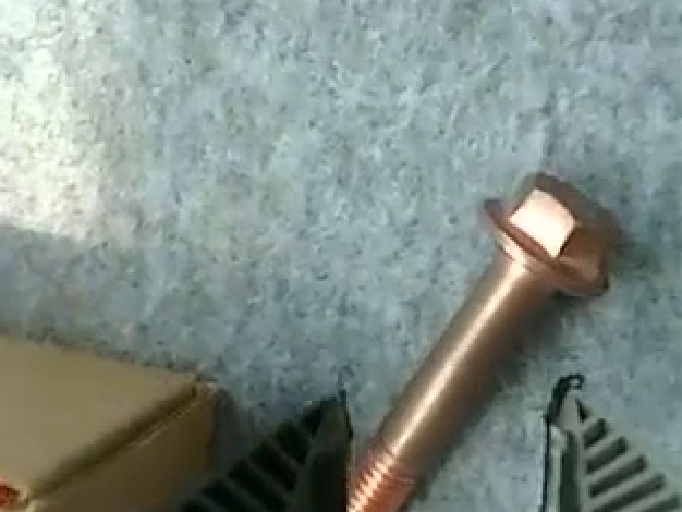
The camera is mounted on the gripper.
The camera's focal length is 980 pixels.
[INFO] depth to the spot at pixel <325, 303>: 15 centimetres
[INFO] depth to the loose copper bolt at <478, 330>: 14 centimetres
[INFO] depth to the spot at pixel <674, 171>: 14 centimetres
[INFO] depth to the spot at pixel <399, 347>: 15 centimetres
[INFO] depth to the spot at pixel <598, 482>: 11 centimetres
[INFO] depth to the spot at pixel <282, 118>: 15 centimetres
